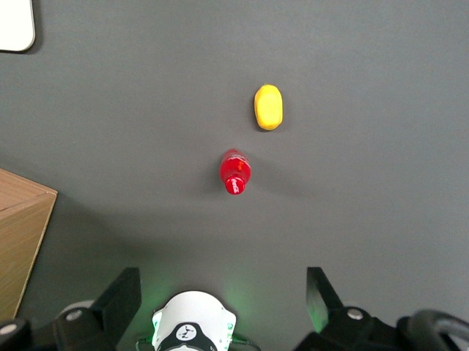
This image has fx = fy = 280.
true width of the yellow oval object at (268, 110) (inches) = 1.9
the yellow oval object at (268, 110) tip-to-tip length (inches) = 3.2
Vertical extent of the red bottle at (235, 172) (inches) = 7.4
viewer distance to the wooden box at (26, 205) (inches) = 19.0
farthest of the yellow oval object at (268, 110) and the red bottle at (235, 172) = yellow oval object
